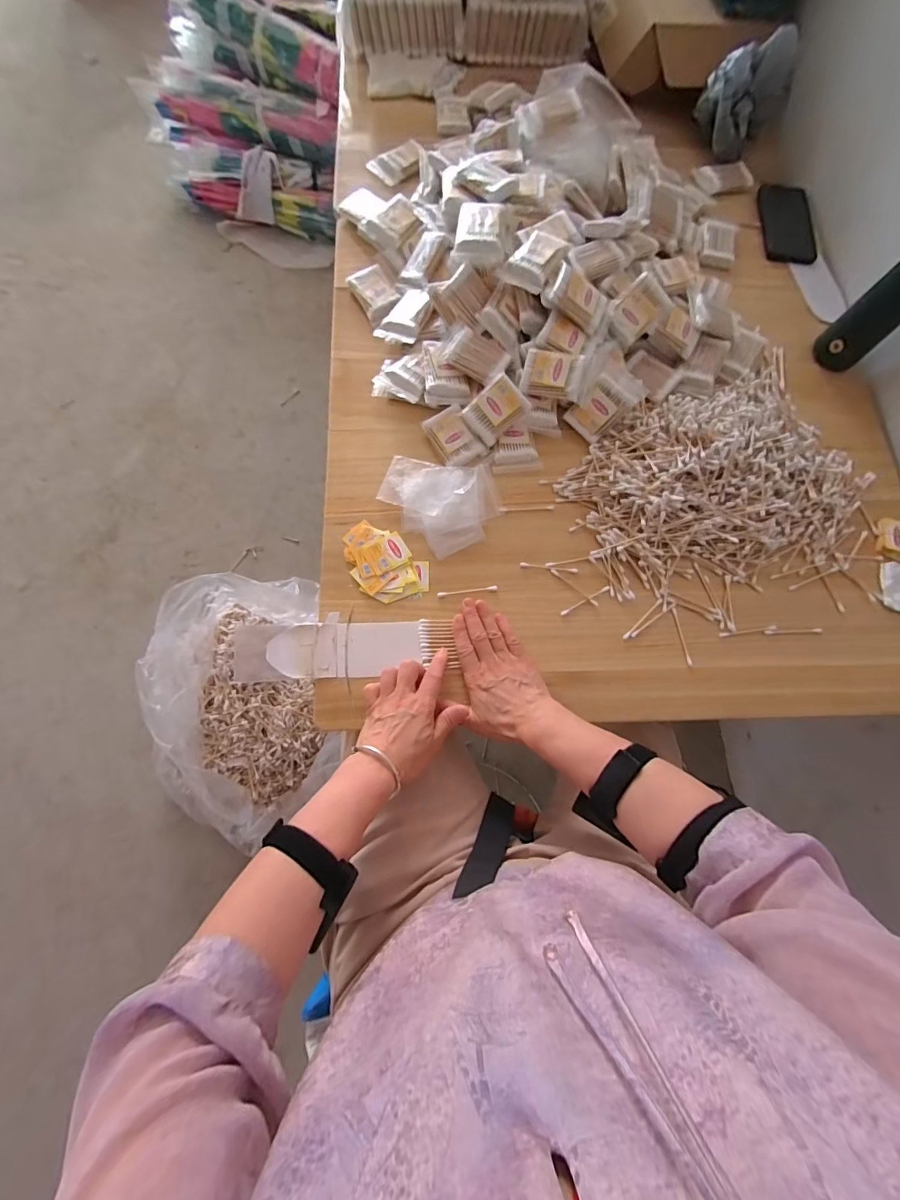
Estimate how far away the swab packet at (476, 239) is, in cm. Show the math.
Endpoints: (479, 202), (479, 268)
True span ≈ 8.1 cm
Span in the image = 268 − 202 = 66 px
Focal length ≈ 440 px
Distance from the camera = focal length × true span / span in the image = 440 × 8.1 / 66 = 54.0 cm
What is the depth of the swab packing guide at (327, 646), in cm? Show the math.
Endpoints: (234, 652), (420, 646)
True span ≈ 20.7 cm
Span in the image = √((420 − 234)² + (652 − 646)²) = 186 px
Distance from the camera = focal length × true span / span in the image = 440 × 20.7 / 186 = 49.0 cm
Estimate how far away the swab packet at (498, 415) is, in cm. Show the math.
Endpoints: (517, 387), (472, 434)
True span ≈ 8.0 cm
Span in the image = √((517 − 472)² + (434 − 387)²) = 65 px
Distance from the camera = focal length × true span / span in the image = 440 × 8.0 / 65 = 54.2 cm
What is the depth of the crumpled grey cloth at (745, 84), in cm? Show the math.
Endpoints: (798, 29), (703, 137)
True span ≈ 21.9 cm
Span in the image = √((798 − 703)² + (137 − 29)²) = 144 px
Distance from the camera = focal length × true span / span in the image = 440 × 21.9 / 144 = 66.9 cm
